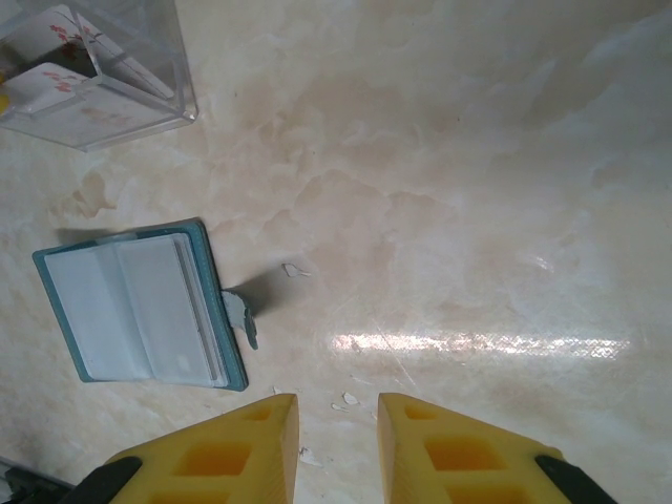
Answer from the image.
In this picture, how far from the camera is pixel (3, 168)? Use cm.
about 31.7 centimetres
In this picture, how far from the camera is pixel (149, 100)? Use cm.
about 20.2 centimetres
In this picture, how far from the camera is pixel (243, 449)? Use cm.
about 6.9 centimetres
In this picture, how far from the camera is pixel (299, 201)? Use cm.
about 19.3 centimetres
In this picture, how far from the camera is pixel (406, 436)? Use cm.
about 7.0 centimetres
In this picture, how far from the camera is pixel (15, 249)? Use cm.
about 34.6 centimetres
